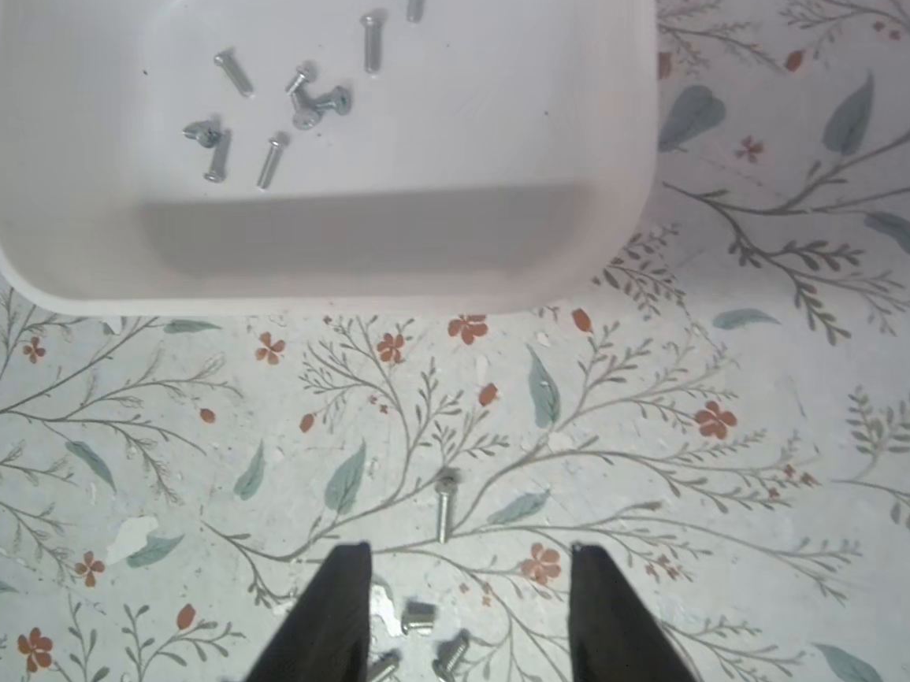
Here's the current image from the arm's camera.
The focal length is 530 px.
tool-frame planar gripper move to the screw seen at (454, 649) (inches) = left: 0.2, then down: 5.5
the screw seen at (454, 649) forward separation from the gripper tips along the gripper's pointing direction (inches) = 2.7
